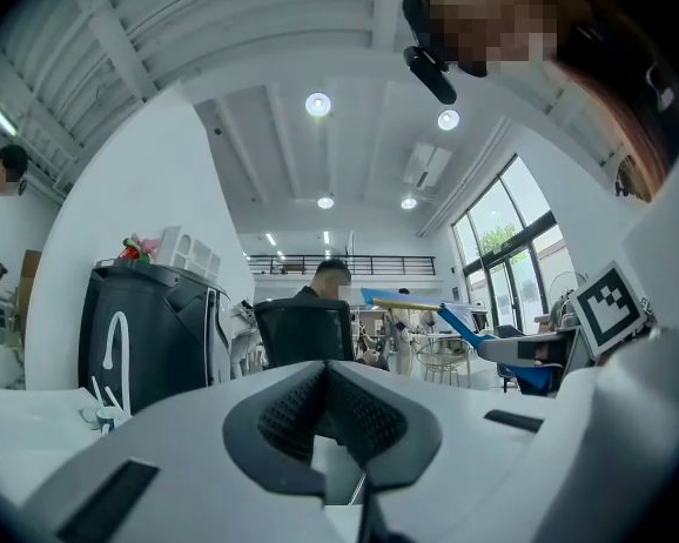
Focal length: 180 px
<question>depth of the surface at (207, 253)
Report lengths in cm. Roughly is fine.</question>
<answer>220 cm.</answer>
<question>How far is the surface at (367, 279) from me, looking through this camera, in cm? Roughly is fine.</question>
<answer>647 cm.</answer>
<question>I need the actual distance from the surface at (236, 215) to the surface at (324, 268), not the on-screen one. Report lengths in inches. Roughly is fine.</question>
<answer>289 in.</answer>
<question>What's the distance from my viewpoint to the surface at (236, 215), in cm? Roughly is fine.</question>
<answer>656 cm.</answer>
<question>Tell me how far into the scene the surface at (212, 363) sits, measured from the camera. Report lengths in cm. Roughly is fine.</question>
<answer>70 cm.</answer>
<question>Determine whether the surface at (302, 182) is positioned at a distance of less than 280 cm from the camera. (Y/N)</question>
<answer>N.</answer>
